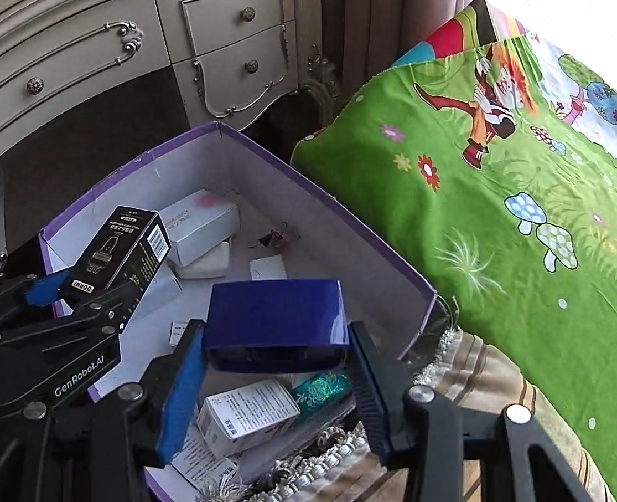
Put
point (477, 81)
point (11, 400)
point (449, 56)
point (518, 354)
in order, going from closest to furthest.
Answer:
point (11, 400) < point (518, 354) < point (449, 56) < point (477, 81)

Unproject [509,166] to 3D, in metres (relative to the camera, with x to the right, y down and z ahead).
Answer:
(0.229, -0.092, 0.328)

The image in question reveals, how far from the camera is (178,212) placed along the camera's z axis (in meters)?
0.349

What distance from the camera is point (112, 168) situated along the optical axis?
3.217 feet

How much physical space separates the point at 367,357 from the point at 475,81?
425 mm

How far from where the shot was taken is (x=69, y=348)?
0.383ft

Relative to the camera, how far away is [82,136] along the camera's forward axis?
83.0cm

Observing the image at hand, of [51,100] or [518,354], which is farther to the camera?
[51,100]

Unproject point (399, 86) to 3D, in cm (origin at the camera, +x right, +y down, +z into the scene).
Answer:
(9.9, -17.1, 31.9)

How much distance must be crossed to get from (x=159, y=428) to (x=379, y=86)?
0.344 m

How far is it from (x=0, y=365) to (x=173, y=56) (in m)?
0.534

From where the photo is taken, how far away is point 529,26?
0.497m

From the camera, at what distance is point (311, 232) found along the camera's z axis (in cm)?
34.3

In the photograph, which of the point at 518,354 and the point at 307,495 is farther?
the point at 518,354

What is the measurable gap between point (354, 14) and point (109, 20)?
18.44 inches

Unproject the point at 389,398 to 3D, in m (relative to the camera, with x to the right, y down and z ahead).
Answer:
(0.021, 0.036, 0.077)

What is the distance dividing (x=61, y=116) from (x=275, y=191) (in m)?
0.394

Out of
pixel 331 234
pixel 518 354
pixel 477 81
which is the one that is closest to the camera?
pixel 518 354

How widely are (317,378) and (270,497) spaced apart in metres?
0.157

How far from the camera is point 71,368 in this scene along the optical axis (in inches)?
4.20

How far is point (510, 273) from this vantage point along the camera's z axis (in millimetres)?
252

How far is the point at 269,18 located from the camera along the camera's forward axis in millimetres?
527

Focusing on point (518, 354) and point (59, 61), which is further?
point (59, 61)
